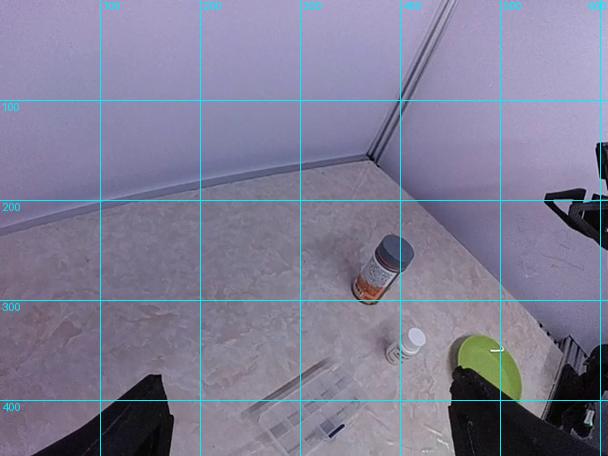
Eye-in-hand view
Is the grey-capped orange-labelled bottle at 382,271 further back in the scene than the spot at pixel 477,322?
no
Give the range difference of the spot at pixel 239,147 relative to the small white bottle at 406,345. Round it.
Around 21 centimetres deeper.
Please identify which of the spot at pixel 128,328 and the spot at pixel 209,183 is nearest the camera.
It's the spot at pixel 128,328.
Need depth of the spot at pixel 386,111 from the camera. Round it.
I'd say 84 centimetres.
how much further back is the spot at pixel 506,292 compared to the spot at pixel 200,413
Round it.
34 centimetres more distance.
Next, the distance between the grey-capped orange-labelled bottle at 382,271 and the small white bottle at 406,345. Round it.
11 centimetres
